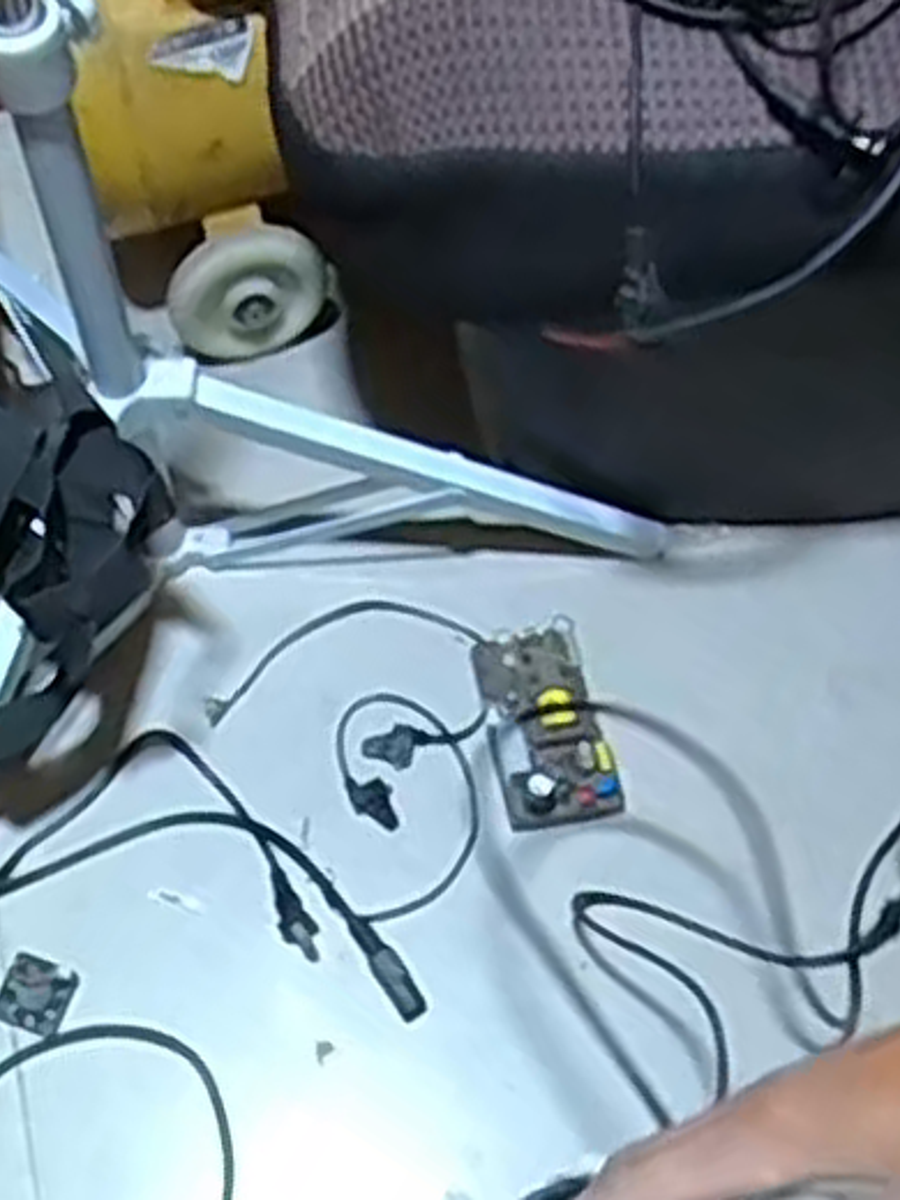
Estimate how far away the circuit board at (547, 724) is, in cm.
89.9
